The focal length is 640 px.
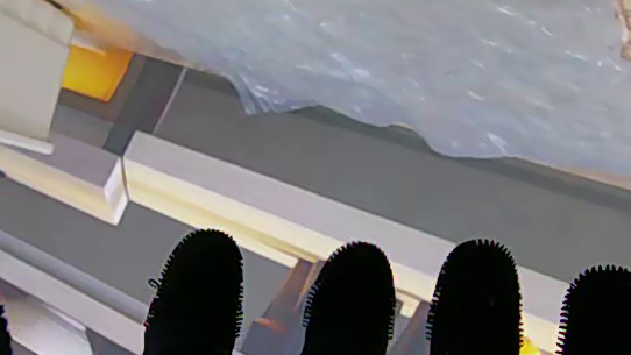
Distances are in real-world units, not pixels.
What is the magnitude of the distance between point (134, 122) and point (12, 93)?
0.505ft

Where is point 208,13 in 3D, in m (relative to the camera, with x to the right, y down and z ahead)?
(-0.068, -0.104, 0.406)

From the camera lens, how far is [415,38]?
0.319 metres

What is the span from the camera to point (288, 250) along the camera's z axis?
1.862ft

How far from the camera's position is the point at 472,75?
1.108 ft

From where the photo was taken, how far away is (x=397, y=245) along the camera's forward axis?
21.14 inches

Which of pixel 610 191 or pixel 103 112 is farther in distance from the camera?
pixel 103 112

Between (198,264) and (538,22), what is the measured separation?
0.177m

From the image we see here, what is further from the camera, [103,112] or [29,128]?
[103,112]

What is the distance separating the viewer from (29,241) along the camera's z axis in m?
0.674

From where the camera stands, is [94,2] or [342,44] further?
[94,2]

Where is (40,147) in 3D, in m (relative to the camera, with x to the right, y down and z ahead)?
(-0.257, -0.028, 0.585)

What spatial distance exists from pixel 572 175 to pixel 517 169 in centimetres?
4.1

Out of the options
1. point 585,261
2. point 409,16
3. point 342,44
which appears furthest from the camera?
point 585,261

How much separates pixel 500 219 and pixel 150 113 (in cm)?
37.0

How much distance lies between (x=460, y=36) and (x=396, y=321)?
0.284 metres

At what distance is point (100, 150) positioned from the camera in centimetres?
67.4

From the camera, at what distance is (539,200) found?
51.0cm

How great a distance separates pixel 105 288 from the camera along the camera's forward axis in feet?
2.044

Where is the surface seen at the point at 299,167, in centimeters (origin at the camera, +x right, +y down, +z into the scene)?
(-1.5, -0.9, 59.0)

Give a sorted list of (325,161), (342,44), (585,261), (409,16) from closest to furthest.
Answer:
(409,16) → (342,44) → (585,261) → (325,161)

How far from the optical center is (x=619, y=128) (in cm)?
34.3

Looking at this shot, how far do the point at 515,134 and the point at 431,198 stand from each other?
0.409ft
